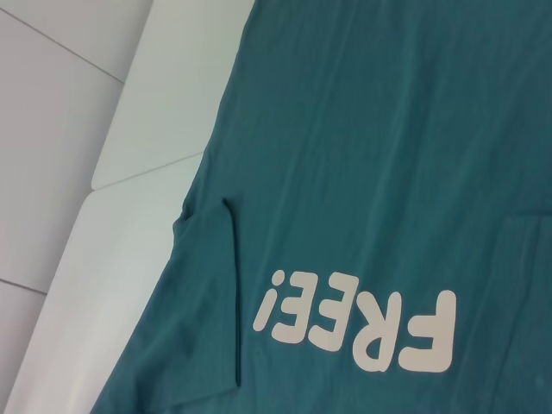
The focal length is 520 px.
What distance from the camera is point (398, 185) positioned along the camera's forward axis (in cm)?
36.8

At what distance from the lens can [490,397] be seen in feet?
0.88

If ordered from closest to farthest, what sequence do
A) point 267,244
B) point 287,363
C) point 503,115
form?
point 503,115, point 287,363, point 267,244

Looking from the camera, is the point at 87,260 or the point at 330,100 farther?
the point at 87,260

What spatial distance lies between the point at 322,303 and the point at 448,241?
104 mm

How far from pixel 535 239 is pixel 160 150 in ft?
1.71

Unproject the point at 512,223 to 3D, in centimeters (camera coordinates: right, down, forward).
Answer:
(13.0, 0.8, 29.6)

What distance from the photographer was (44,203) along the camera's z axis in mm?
836

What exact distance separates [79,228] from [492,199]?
661 millimetres

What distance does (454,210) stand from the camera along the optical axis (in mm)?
327

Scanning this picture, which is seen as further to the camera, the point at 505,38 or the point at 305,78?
the point at 305,78

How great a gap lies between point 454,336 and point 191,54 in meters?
0.59

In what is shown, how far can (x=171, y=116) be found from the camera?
2.369 feet

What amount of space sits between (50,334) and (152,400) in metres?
0.32

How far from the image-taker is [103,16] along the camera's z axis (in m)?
0.94

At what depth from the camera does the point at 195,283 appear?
50.2 cm

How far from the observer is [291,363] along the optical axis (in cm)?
37.8

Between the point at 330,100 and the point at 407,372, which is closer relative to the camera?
the point at 407,372

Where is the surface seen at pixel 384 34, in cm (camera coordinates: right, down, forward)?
(8.8, -15.0, 45.0)

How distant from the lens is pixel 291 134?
1.613 feet

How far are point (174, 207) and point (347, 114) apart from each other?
255 mm

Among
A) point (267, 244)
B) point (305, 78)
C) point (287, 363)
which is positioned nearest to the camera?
point (287, 363)

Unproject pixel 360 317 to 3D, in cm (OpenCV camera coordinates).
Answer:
(5.3, 7.2, 34.8)
